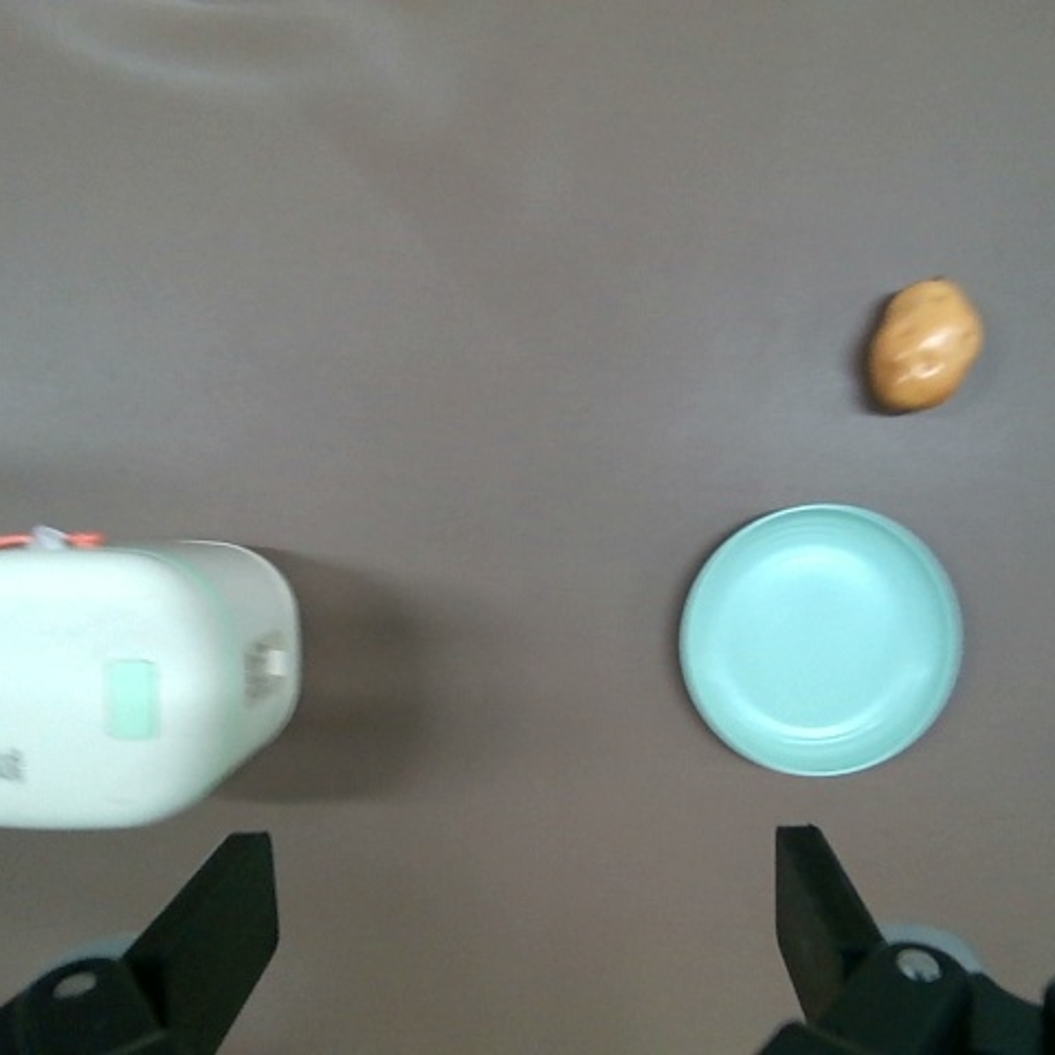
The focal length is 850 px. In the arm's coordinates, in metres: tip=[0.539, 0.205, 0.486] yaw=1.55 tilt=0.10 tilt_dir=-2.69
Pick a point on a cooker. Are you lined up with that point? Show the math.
Cooker: at (84, 682)
Spot straight below the gripper: (608, 572)
Gap right in the image ≈ -0.286 m
Gap up in the image ≈ -0.040 m
Image right, in the arm's axes = (cos(yaw), sin(yaw)) = (cos(1.55), sin(1.55)) = (0.021, 1.000)
Image up, in the arm's axes = (-sin(yaw), cos(yaw)) = (-1.000, 0.021)
Move = gap right × image right + gap up × image up = -0.286 × (0.021, 1.000) + (-0.040) × (-1.000, 0.021) = (0.034, -0.287) m
Goal = tip + move = (0.539, 0.205) + (0.034, -0.287) = (0.573, -0.082) m
Length of the move = √(0.034² + (-0.287)²) = 0.289 m
Lined up (within 0.02 m)? 0.289 ≥ 0.02, so no
